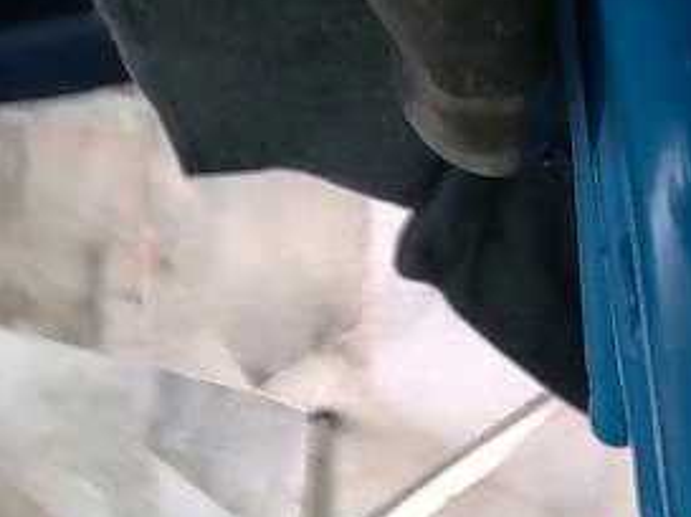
How far would I have to move to get from point column 345, row 335 to point column 229, row 272 in a straight line? Use inches.
Answer: 6.2 inches
What's the distance from my viewpoint to point column 345, row 335? Use inches.
Answer: 44.8 inches
As seen in the photo, which lies farther from the camera: point column 431, row 59 or point column 545, row 500?
Answer: point column 545, row 500
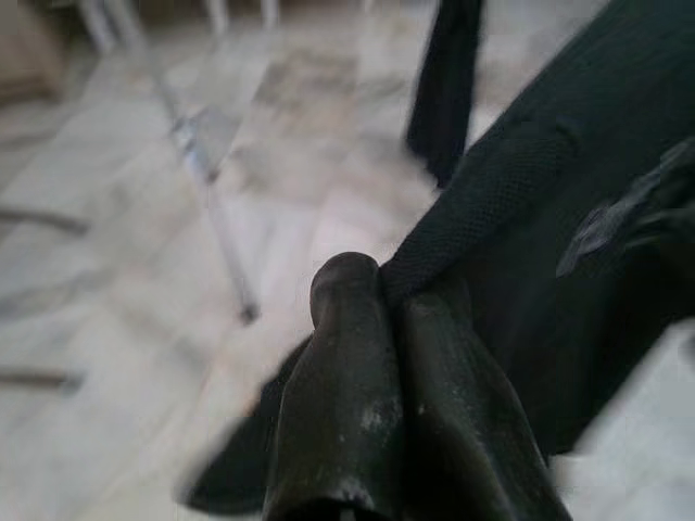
How far would I have to move to get from point column 90, row 470 to point column 308, row 226 in a straight line? Use inches.
Answer: 25.0 inches
What's the distance from my viewpoint to point column 308, row 226? Use inches.
Answer: 40.3 inches
As seen in the photo, which lies farther from the camera: point column 13, row 454 or point column 667, row 52?
Answer: point column 13, row 454
